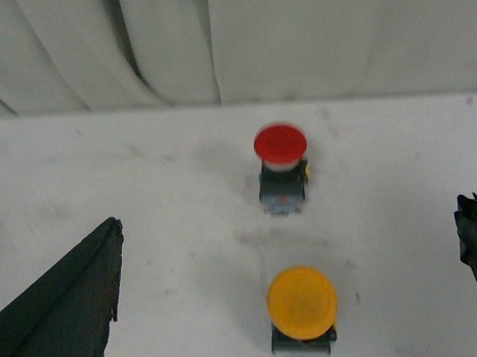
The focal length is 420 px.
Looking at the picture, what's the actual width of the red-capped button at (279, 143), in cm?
3.7 centimetres.
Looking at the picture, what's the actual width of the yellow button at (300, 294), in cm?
3.7 centimetres.
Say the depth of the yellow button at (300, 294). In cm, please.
22.3 centimetres.
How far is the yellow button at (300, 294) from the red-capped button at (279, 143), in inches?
4.2 inches.
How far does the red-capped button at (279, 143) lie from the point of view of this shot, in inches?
11.7 inches.
